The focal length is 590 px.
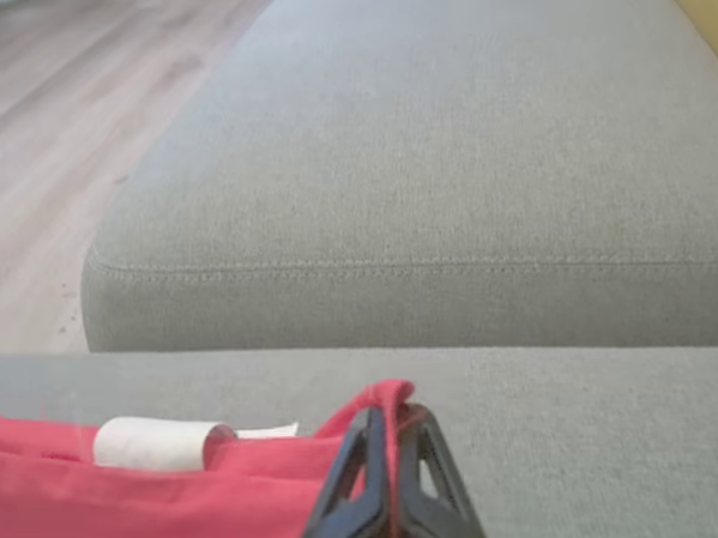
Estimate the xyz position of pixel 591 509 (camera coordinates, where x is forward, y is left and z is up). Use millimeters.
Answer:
(191, -81, -83)

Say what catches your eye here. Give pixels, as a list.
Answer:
- white label (149,442)

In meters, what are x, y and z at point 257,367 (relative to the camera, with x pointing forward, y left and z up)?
(0.301, 0.052, -0.050)

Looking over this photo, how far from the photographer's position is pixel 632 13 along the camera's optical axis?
64.7 cm

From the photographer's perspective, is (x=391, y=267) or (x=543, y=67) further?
(x=543, y=67)

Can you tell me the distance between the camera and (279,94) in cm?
56.7

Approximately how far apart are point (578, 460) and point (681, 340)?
0.20 metres

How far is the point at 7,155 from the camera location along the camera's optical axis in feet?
5.05

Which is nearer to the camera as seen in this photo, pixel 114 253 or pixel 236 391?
pixel 236 391

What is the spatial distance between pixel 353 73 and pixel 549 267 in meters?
0.29

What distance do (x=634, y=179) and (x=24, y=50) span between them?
241.6 cm

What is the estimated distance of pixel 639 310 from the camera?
0.37m

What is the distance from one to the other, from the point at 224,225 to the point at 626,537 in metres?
0.34

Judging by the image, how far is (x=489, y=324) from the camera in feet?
1.26

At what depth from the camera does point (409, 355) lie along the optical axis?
30.4 centimetres

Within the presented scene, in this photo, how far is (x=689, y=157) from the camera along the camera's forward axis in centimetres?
42.0

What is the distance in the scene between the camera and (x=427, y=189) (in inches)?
16.65
